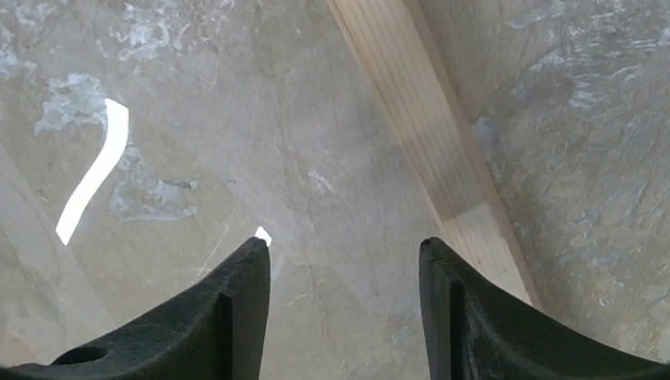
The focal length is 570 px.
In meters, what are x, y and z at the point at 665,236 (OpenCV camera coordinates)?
(0.103, 0.014, 0.172)

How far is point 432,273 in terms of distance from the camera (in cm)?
12.3

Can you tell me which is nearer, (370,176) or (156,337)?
(156,337)

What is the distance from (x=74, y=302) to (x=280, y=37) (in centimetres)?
14.9

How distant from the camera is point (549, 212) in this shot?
17.4 cm

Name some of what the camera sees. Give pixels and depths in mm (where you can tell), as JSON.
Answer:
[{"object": "glass", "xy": [48, 195]}, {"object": "moulding", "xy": [400, 65], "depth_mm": 143}]

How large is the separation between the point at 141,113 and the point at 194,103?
19 mm

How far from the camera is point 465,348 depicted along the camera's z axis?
9.0cm

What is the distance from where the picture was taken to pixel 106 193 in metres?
0.197

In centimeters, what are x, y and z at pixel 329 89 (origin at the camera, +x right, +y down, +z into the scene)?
(-0.1, -2.9, 16.2)

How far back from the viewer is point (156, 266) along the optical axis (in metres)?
0.214

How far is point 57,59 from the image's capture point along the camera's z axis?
0.170 meters

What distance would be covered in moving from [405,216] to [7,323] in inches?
7.28

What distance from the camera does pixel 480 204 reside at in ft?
0.541

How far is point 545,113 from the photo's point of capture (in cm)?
15.6

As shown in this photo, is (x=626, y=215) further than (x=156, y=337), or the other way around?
(x=626, y=215)

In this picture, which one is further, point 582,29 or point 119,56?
point 119,56

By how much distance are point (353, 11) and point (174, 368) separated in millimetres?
95
